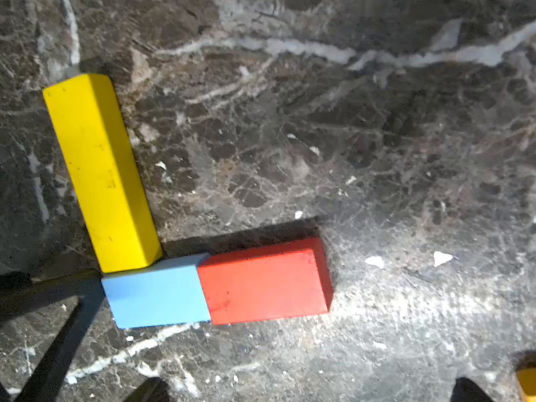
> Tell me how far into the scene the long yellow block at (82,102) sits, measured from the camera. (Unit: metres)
0.154 m, roughly.
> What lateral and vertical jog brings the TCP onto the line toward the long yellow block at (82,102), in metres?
The offset is 0.104 m left and 0.054 m up.
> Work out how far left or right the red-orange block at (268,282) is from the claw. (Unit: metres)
Best guess: 0.018 m left.
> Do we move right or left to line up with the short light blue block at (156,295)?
From what I can see, left.
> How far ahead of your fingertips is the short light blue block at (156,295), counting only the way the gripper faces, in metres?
0.066 m from the fingertips.
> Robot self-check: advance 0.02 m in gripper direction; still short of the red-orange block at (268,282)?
Yes.
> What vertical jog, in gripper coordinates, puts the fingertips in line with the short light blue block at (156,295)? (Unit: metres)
In gripper coordinates, the vertical correction needed to align with the short light blue block at (156,295) is 0.029 m down.
